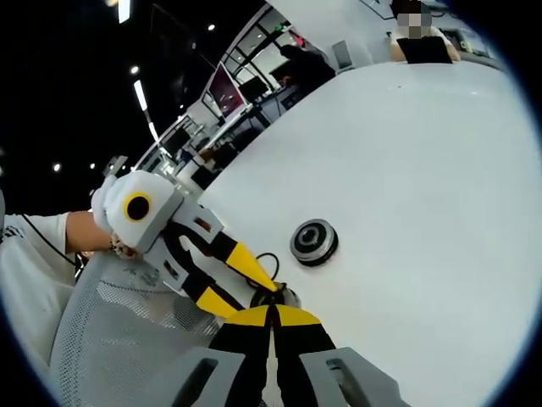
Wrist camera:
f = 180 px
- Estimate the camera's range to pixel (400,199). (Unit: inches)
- Pixel (400,199) sits about 5.3 inches away.
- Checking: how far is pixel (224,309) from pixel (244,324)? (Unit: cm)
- Approximately 5.9 centimetres.
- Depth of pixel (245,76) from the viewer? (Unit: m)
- It's about 3.300 metres away.
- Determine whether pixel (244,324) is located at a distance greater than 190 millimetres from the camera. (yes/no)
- no
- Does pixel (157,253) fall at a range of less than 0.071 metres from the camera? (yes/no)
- no
